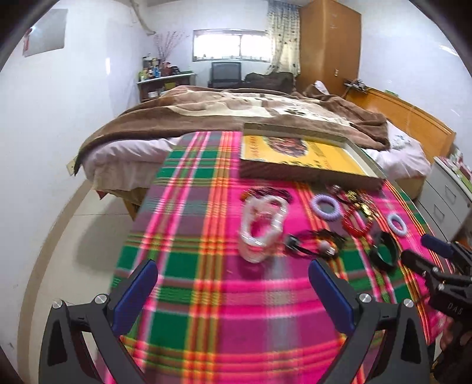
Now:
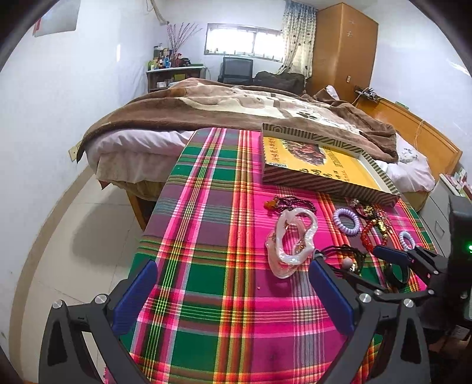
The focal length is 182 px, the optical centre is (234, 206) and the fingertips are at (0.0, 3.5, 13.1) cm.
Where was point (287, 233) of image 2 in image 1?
[259, 220]
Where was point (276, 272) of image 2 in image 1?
[246, 257]
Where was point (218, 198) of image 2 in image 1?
[197, 194]
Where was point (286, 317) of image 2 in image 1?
[255, 300]
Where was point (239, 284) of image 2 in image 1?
[212, 269]
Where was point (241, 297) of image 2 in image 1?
[212, 280]
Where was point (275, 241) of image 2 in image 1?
[242, 227]
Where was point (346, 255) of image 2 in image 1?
[323, 239]
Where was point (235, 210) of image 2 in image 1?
[213, 204]
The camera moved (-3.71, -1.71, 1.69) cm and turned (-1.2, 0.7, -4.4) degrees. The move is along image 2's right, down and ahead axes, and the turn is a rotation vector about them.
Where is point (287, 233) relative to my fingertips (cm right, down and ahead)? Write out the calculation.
Match in image 1: (259, 220)
Lens distortion: small
Without the rotation = (259, 220) rotated by (1.2, -0.7, 4.4) degrees = (256, 218)
Parallax in x = 256 − 287 = -31 px
Pixels from centre = 256 − 234 = 22 px
Depth = (focal length × move right − pixels from centre × move ahead) ÷ parallax = (182 × (-3.71) − 22 × 1.69) ÷ (-31) = (-675.22 − 37.18) ÷ (-31) = -712.4 ÷ (-31) = 23.0 cm
Right of the camera ≈ 7.0 cm
Down from the camera ≈ 3.5 cm
From the fingertips = (right, down, depth) − fingertips = (7.0, 3.5, 23.0) − (0.0, 3.5, 13.1) = (7.0, 0.0, 9.9) cm
Would the fingertips close on that exact spot? no
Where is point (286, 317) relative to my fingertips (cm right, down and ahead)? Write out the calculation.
Match in image 1: (255, 300)
Lens distortion: too large to triangulate
Estimated depth ≈ 14.6 cm
Right of the camera ≈ 5.0 cm
Down from the camera ≈ 10.7 cm
From the fingertips = (right, down, depth) − fingertips = (5.0, 10.7, 14.6) − (0.0, 3.5, 13.1) = (5.0, 7.2, 1.5) cm
Would the fingertips close on that exact spot? no
